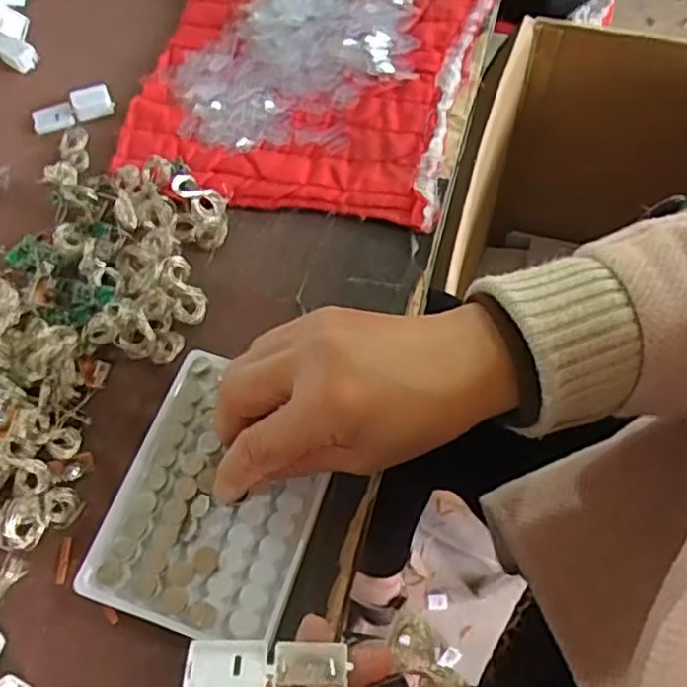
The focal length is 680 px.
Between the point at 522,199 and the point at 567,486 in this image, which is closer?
the point at 567,486

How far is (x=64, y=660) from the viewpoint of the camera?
0.312 meters

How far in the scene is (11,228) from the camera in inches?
17.70

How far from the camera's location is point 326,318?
0.301 m

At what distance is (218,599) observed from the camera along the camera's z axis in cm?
30.8

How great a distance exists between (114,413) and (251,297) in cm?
10.0

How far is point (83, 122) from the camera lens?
18.75 inches

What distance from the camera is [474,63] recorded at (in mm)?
491

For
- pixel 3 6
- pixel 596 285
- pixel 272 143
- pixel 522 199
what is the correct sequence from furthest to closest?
pixel 522 199, pixel 3 6, pixel 272 143, pixel 596 285

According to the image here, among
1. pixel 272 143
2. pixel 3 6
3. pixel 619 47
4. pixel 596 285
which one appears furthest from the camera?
pixel 619 47

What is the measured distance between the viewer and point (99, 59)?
0.507 metres

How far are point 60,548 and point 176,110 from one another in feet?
0.972

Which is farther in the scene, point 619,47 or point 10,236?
point 619,47

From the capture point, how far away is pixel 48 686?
30.7 cm

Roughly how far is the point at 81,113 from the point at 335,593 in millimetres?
363

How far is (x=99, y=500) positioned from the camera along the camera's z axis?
1.138 feet

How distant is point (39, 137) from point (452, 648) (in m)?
0.819

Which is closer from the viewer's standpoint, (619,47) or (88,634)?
(88,634)

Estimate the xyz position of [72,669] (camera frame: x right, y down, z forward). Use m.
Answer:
(-0.123, 0.148, 0.310)

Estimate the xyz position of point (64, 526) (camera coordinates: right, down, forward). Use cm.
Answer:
(-13.8, 9.0, 33.7)

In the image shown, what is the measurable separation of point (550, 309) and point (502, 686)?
353 millimetres

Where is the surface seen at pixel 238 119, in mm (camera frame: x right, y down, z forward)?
(-71, -150, 460)

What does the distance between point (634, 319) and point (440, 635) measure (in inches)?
30.62
